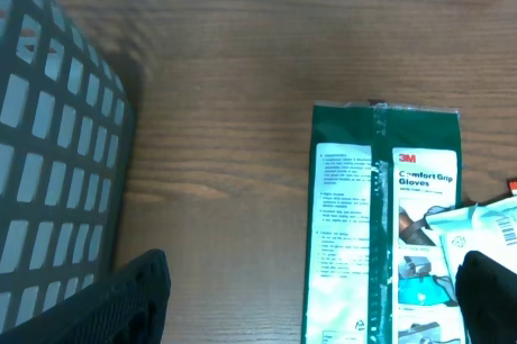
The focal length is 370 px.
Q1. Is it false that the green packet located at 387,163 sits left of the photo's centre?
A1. yes

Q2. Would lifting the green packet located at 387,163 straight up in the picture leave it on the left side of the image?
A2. no

